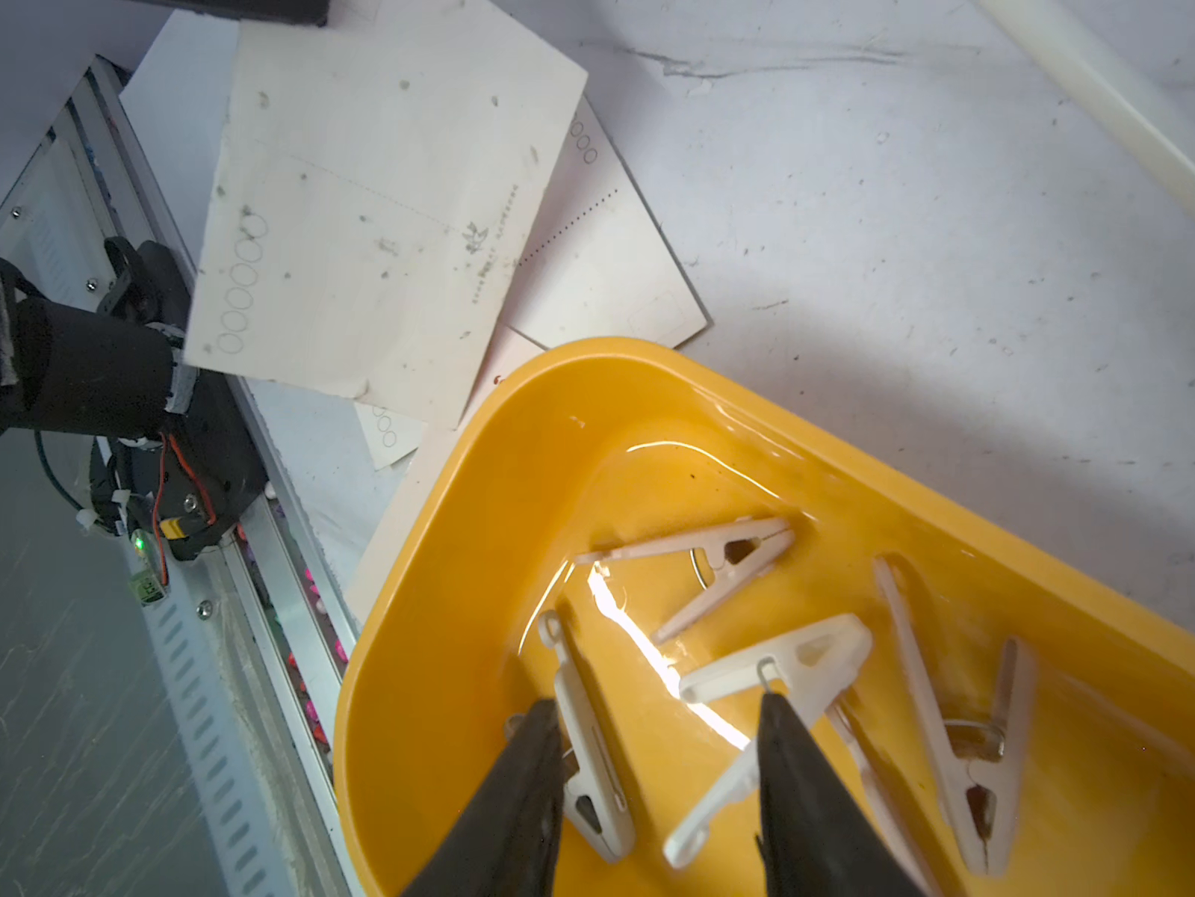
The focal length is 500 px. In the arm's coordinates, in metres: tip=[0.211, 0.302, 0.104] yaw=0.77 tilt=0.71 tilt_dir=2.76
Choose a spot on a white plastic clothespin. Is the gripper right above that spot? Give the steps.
White plastic clothespin: pixel (818, 655)
Where the gripper would land: (735, 639)
Gap right in the picture ≈ 0.028 m
Gap up in the picture ≈ 0.000 m
Picture right, in the arm's axes = (cos(yaw), sin(yaw)) = (cos(0.77), sin(0.77)) = (0.718, 0.696)
Picture up, in the arm's axes = (-sin(yaw), cos(yaw)) = (-0.696, 0.718)
Move = gap right × picture right + gap up × picture up = 0.028 × (0.718, 0.696) + 0.000 × (-0.696, 0.718) = (0.020, 0.019) m
Goal = tip + move = (0.211, 0.302) + (0.020, 0.019) = (0.231, 0.321) m
Length of the move = √(0.020² + 0.019²) = 0.028 m
Lined up (within 0.02 m)? 0.028 ≥ 0.02, so no
